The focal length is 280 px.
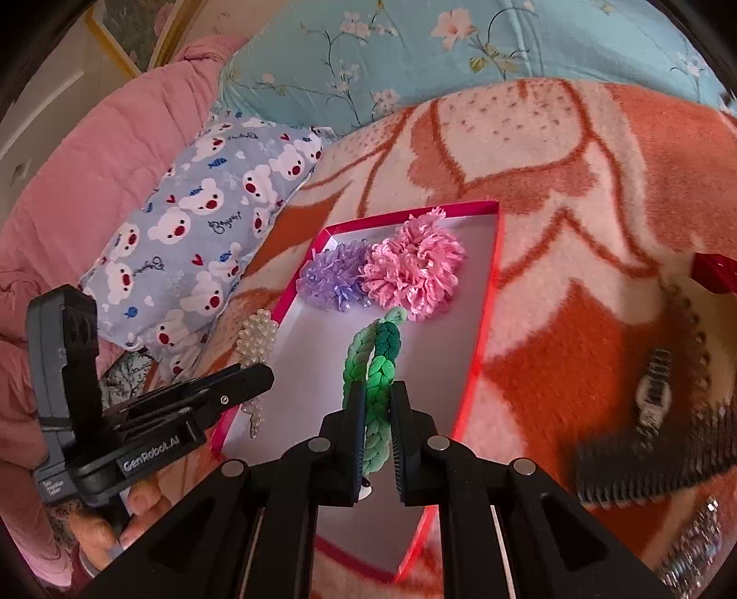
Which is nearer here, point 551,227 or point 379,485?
point 379,485

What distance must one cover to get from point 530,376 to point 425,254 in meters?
0.12

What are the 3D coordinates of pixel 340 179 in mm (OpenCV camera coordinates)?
(-54, -221, 417)

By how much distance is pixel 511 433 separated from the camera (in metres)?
0.15

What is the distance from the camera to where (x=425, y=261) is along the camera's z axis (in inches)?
8.12

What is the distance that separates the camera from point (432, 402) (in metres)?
0.18

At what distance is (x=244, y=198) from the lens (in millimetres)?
408

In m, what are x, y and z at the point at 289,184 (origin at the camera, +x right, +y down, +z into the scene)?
(-0.158, -0.247, 0.477)

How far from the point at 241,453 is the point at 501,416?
233 mm

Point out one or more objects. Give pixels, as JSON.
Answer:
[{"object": "black comb", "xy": [645, 466]}]

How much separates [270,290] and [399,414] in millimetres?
330

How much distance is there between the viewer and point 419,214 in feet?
0.86

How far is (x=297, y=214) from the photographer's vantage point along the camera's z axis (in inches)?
17.93

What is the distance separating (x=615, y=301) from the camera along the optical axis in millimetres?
155

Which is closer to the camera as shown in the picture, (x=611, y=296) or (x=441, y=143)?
(x=611, y=296)

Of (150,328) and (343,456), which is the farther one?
(150,328)

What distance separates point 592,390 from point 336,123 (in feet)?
1.85

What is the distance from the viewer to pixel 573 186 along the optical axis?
207 mm
